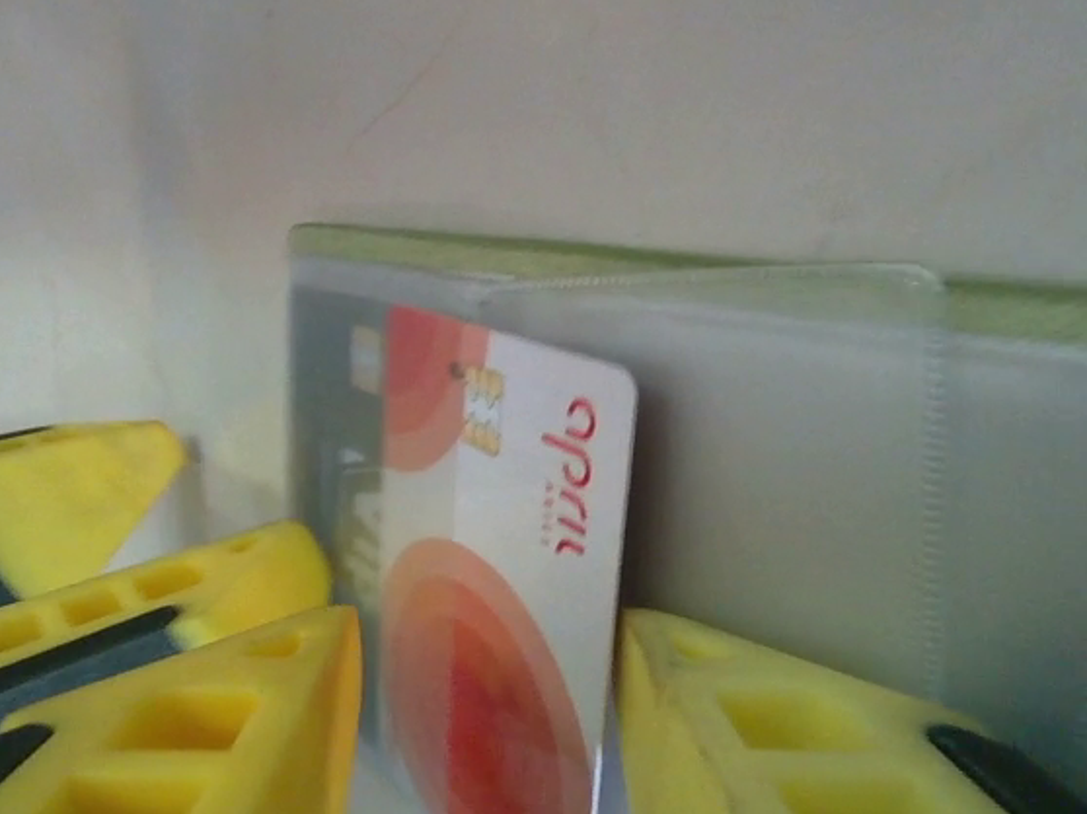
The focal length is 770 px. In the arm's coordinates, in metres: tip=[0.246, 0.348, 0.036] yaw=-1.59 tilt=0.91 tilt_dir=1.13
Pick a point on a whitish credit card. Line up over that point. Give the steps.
Whitish credit card: at (513, 565)
Spot straight below the gripper: (551, 618)
Gap right in the picture ≈ -0.008 m
Gap up in the picture ≈ 0.005 m
Picture right, in the arm's axes = (cos(yaw), sin(yaw)) = (cos(-1.59), sin(-1.59)) = (-0.019, -1.000)
Picture up, in the arm's axes = (-sin(yaw), cos(yaw)) = (1.000, -0.019)
Move = gap right × picture right + gap up × picture up = -0.008 × (-0.019, -1.000) + 0.005 × (1.000, -0.019) = (0.005, 0.008) m
New position = tip + move = (0.246, 0.348) + (0.005, 0.008) = (0.251, 0.356) m
Length of the move = √(0.005² + 0.008²) = 0.009 m
Lined up before the move (within 0.02 m)? 0.009 < 0.02, so yes
